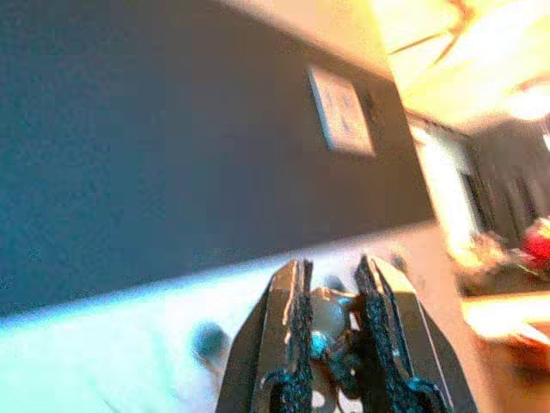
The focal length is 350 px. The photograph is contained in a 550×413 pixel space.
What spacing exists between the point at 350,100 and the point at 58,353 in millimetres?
366

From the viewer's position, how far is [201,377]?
186 millimetres

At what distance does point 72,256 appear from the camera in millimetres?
161

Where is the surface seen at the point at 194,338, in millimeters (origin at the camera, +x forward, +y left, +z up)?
(191, 45, -72)

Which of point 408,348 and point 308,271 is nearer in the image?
point 408,348

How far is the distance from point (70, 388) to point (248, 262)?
0.12 meters

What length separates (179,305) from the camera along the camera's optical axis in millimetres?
190

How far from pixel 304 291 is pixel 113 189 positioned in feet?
0.43

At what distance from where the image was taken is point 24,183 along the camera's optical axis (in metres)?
0.16

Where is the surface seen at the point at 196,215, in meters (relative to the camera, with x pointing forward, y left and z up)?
(0.215, 0.050, -0.006)

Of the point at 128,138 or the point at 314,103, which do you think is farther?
the point at 314,103

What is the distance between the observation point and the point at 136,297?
0.18 metres

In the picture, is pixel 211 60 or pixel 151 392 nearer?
pixel 151 392

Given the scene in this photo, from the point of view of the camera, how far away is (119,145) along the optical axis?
19.2 centimetres

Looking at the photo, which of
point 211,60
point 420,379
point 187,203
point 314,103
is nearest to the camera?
point 420,379

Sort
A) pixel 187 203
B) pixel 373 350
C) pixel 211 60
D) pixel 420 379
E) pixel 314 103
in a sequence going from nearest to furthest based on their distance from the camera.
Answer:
pixel 420 379 < pixel 373 350 < pixel 187 203 < pixel 211 60 < pixel 314 103

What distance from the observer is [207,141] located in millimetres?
237

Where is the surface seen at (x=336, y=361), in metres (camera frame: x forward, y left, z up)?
(0.091, -0.015, -0.041)

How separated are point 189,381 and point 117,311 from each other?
5.3 centimetres

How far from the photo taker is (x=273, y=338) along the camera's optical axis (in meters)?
0.07

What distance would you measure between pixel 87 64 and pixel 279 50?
19.0cm

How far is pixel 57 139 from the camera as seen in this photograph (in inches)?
6.73

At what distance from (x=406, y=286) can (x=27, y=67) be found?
0.20 metres
